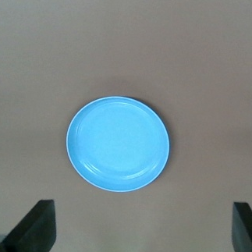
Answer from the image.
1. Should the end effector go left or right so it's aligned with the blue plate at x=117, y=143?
Easy: left.
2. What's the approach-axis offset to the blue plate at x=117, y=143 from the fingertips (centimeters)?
Close to 43.1 cm.
